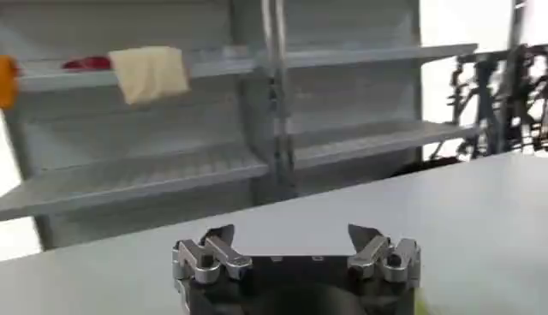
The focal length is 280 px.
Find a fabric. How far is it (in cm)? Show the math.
Location: (149, 67)
Endpoints: (118, 79), (183, 65)
Size in pixels = sqrt((183 - 118)^2 + (79 - 65)^2) = 66 px
Physical size ≈ 19.3 cm
Distance from the camera = focal length * physical size / size in pixels = 280 * 19.3 / 66 = 81.9 cm
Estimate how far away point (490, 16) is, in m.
1.63
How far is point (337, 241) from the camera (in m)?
0.41
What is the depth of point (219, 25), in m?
1.25
